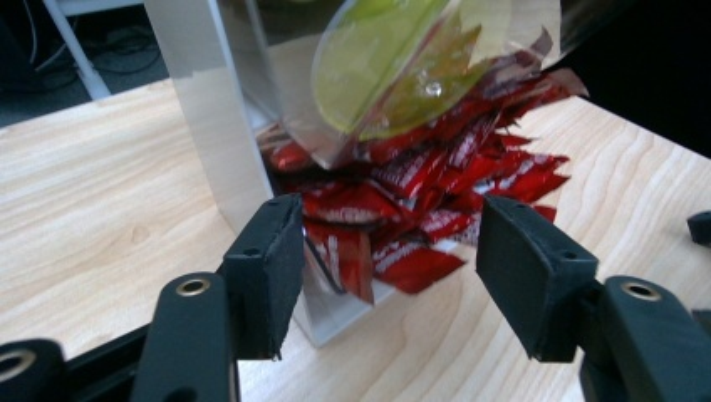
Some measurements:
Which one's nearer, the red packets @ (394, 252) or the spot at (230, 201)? The red packets @ (394, 252)
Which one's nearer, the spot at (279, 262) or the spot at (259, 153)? The spot at (279, 262)
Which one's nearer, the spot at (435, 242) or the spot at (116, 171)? The spot at (435, 242)
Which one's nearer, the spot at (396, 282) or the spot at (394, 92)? The spot at (394, 92)
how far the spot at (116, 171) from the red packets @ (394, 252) Approximately 24.9 centimeters
